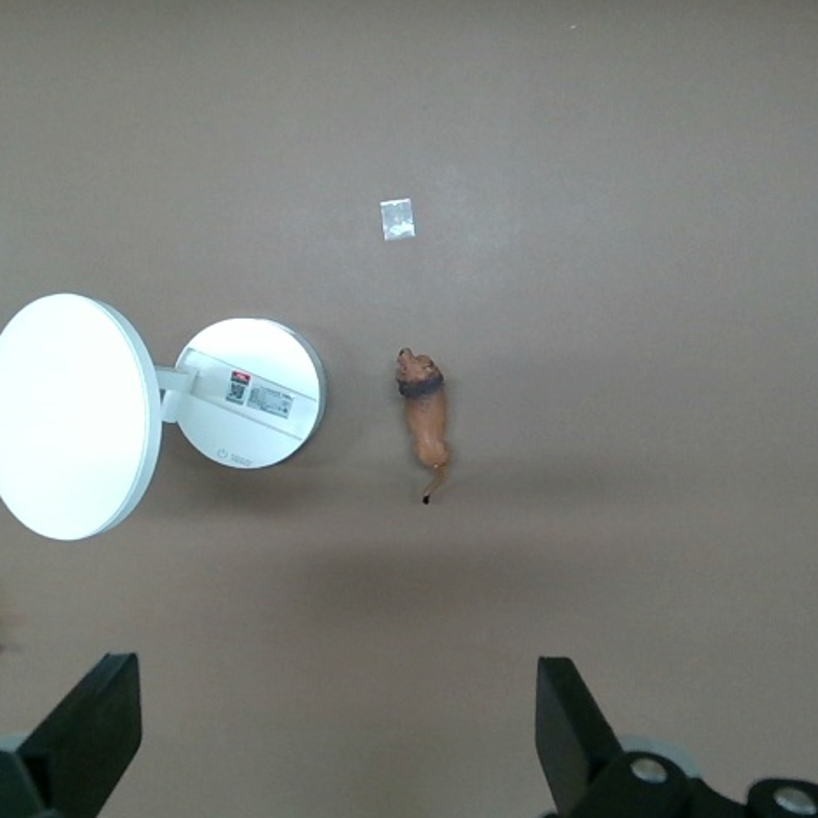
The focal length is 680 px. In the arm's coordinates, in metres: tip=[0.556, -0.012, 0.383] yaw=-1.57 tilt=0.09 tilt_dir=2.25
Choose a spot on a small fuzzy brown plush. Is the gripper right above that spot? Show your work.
Small fuzzy brown plush: pixel (418, 375)
Where the gripper would land: (405, 422)
Gap right in the picture ~ 0.013 m
Gap up in the picture ~ 0.045 m
Picture right, in the arm's axes = (cos(yaw), sin(yaw)) = (cos(-1.57), sin(-1.57)) = (0.001, -1.000)
Picture up, in the arm's axes = (-sin(yaw), cos(yaw)) = (1.000, 0.001)
Move = gap right * picture right + gap up * picture up = 0.013 * (0.001, -1.000) + 0.045 * (1.000, 0.001) = (0.045, -0.013) m
Target = tip + move = (0.556, -0.012) + (0.045, -0.013) = (0.601, -0.025) m
Length of the move = sqrt(0.045**2 + (-0.013)**2) = 0.047 m
Lined up (within 0.02 m)? 0.047 >= 0.02, so no
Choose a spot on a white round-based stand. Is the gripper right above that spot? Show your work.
White round-based stand: pixel (73, 409)
Where the gripper would land: (405, 422)
Gap right in the picture ~ -0.143 m
Gap up in the picture ~ 0.046 m
Picture right, in the arm's axes = (cos(yaw), sin(yaw)) = (cos(-1.57), sin(-1.57)) = (0.001, -1.000)
Picture up, in the arm's axes = (-sin(yaw), cos(yaw)) = (1.000, 0.001)
Move = gap right * picture right + gap up * picture up = -0.143 * (0.001, -1.000) + 0.046 * (1.000, 0.001) = (0.046, 0.143) m
Target = tip + move = (0.556, -0.012) + (0.046, 0.143) = (0.602, 0.131) m
Length of the move = sqrt(0.046**2 + 0.143**2) = 0.150 m
Lined up (within 0.02 m)? 0.150 >= 0.02, so no
